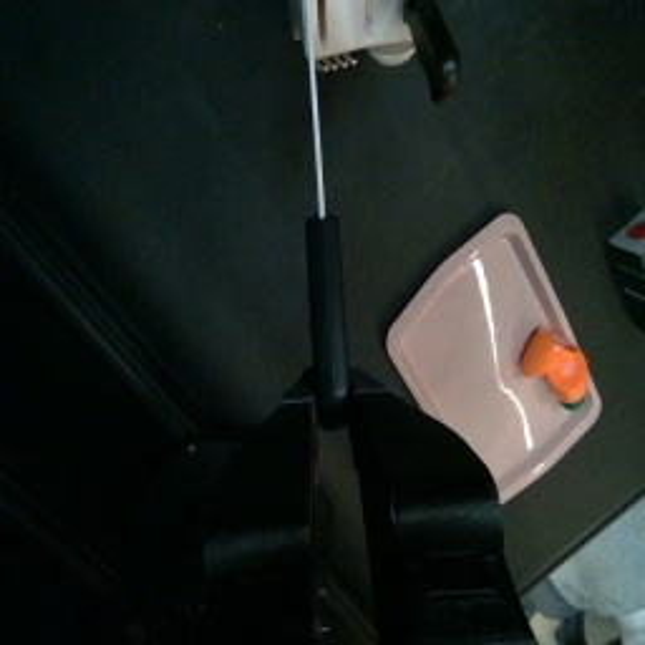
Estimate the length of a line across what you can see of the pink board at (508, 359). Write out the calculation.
Real span ≈ 20.2 cm
Endpoints: (436, 273), (575, 440)
Span in pixels = √((575 − 436)² + (440 − 273)²) = 217 px
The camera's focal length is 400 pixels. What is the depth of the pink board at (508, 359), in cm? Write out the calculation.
Depth = focal length × real span ÷ span in pixels = 400 × 20.2 ÷ 217 = 37.2 cm
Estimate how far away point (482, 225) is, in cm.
34.3
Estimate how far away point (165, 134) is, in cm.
30.5
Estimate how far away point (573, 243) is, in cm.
35.3
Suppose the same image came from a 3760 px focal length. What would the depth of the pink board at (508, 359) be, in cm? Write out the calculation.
Depth = focal length × real span ÷ span in pixels = 3760 × 20.2 ÷ 217 = 350.0 cm
